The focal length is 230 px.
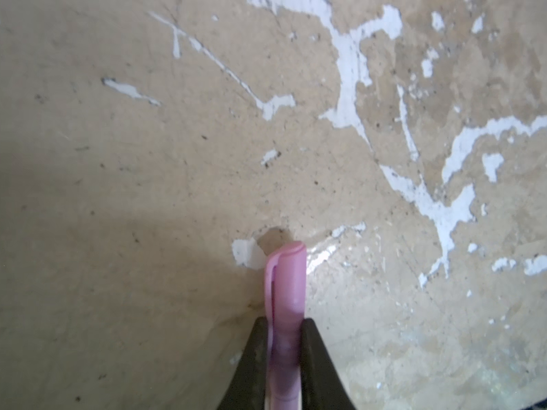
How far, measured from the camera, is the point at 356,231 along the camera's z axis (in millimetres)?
108

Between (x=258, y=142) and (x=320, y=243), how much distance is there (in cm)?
5.0

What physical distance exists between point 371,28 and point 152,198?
0.116m

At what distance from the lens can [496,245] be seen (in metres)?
0.129

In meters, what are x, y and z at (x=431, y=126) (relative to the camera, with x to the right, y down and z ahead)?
(0.080, -0.037, 0.112)

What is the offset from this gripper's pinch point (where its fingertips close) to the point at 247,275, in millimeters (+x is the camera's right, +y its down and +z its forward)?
(-14, -22, 4)

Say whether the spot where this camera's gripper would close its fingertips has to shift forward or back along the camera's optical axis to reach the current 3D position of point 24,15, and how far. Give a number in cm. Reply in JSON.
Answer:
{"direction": "back", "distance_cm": 1.8}

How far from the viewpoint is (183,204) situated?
9.1cm

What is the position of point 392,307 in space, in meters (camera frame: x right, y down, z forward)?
(0.062, 0.049, 0.116)

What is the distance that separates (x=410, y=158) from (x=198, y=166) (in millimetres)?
100

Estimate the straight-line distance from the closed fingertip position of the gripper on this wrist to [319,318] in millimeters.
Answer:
22

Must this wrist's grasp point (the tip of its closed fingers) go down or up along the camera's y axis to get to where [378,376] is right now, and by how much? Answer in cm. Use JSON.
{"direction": "down", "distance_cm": 3.3}

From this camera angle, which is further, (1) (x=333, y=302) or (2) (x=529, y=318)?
(2) (x=529, y=318)

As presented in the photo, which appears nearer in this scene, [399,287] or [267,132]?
[267,132]

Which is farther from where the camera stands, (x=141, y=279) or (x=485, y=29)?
(x=485, y=29)

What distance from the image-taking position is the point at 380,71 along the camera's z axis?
104 millimetres

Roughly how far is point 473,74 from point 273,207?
12.5 centimetres

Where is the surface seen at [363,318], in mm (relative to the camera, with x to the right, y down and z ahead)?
(45, 52, 113)

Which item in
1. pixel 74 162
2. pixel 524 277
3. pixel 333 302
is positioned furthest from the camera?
pixel 524 277

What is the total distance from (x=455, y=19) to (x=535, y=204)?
11.4cm

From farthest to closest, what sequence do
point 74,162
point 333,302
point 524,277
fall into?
1. point 524,277
2. point 333,302
3. point 74,162

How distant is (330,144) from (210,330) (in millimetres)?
90

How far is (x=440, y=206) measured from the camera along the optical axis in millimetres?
117

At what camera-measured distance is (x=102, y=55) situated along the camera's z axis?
81 mm

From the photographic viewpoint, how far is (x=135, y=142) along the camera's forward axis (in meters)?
0.086

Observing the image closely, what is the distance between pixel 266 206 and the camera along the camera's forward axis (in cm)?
9.8

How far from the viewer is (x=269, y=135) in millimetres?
96
